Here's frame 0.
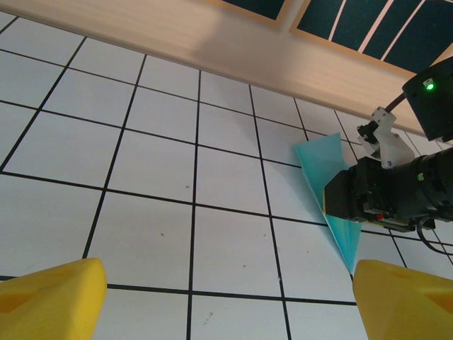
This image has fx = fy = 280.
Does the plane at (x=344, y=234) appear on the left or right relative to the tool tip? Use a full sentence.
To bring the tool in line with the plane at (x=344, y=234), nudge it right.

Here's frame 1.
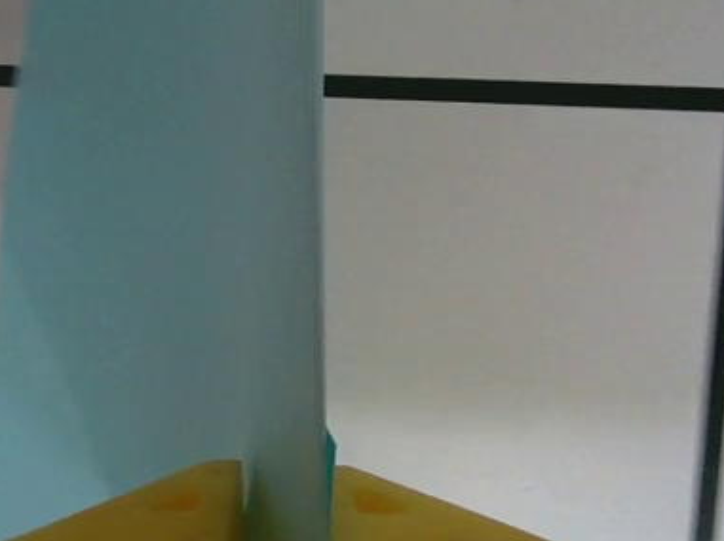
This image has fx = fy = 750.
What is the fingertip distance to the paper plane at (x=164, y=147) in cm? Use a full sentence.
The paper plane at (x=164, y=147) sits 6.6 cm from the gripper's fingertips.

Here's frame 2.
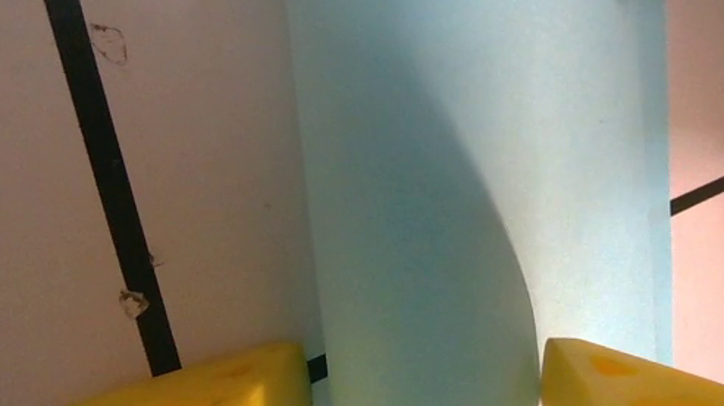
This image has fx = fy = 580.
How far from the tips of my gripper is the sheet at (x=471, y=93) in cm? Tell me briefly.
Distance from the fingertips to the sheet at (x=471, y=93): 4.7 cm.

